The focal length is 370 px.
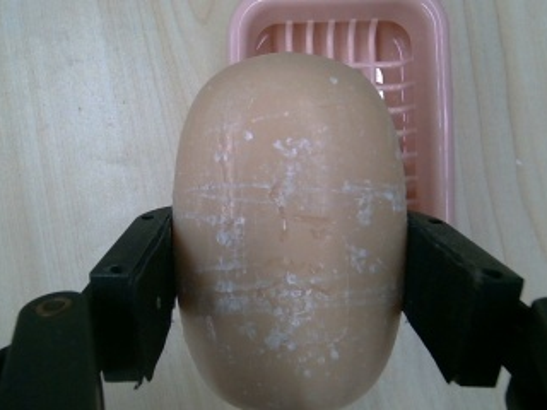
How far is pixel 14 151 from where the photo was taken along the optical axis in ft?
0.554

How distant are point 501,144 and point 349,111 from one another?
137 millimetres

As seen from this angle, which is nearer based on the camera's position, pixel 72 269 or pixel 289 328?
pixel 289 328

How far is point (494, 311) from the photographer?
67mm

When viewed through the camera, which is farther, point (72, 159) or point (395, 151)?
point (72, 159)

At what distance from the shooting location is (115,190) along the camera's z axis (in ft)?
0.560

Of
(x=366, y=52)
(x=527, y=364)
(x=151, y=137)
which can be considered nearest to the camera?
(x=527, y=364)

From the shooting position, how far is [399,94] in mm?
153

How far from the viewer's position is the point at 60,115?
17.0 cm

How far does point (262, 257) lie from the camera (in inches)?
2.86

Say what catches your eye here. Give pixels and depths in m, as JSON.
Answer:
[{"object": "pink soap dish", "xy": [424, 103], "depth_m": 0.147}]

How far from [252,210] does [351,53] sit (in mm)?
105

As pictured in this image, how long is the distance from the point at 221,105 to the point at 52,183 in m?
0.133

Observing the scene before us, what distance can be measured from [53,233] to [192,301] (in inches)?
4.94

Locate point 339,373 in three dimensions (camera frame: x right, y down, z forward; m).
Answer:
(0.013, 0.034, 0.076)

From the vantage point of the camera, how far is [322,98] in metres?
0.075

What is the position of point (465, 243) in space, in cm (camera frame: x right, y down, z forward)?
(3.9, 0.8, 7.8)

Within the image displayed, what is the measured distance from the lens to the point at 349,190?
74 millimetres
